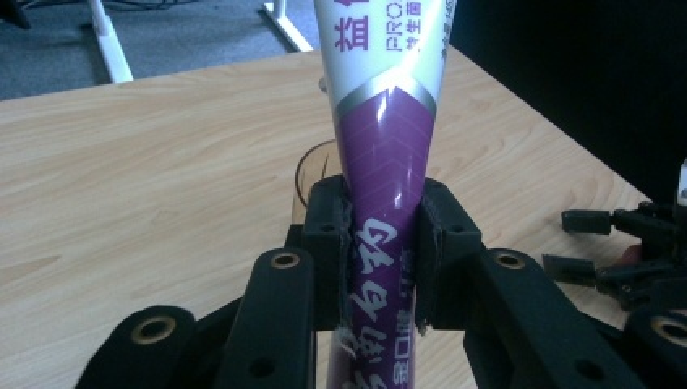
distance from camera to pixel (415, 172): 0.088 meters
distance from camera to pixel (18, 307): 0.229 meters
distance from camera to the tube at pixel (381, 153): 0.085 meters
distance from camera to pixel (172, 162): 0.326 meters
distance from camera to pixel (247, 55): 1.528 meters
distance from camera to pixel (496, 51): 1.333 meters
